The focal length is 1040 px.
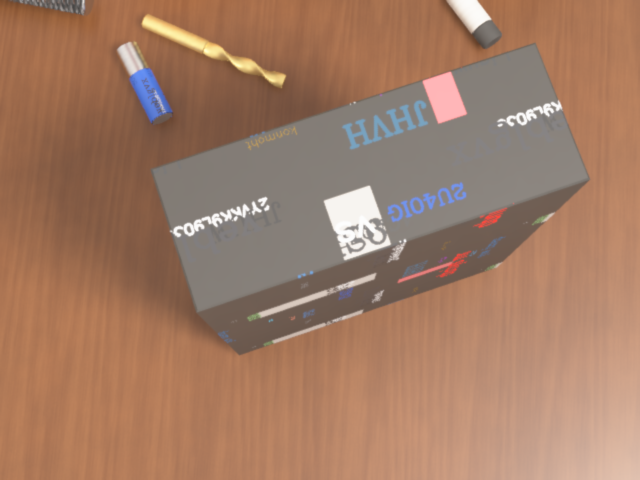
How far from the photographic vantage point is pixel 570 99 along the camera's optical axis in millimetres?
629

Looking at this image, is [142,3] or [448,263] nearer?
[448,263]

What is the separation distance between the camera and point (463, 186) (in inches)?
15.65

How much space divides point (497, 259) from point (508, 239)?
0.072 metres

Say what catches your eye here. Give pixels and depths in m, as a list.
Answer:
- battery (144, 83): 0.616 m

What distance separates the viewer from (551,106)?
0.403 meters

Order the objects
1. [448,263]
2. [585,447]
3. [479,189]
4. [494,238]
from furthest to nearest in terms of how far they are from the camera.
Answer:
[585,447]
[448,263]
[494,238]
[479,189]

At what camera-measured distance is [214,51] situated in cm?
62.8

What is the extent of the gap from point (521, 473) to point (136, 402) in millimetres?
223

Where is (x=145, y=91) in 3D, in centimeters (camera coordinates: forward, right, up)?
(61.5, -10.3, 8.8)

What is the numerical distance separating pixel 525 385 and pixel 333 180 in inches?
9.95

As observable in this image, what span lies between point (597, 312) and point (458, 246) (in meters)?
0.182

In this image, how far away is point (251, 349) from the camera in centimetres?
59.0

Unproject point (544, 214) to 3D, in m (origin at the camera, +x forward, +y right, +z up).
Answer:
(0.453, 0.098, 0.011)

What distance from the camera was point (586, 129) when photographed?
2.053 feet

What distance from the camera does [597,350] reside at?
60.1 centimetres

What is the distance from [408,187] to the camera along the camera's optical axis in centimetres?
39.7

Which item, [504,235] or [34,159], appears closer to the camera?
[504,235]
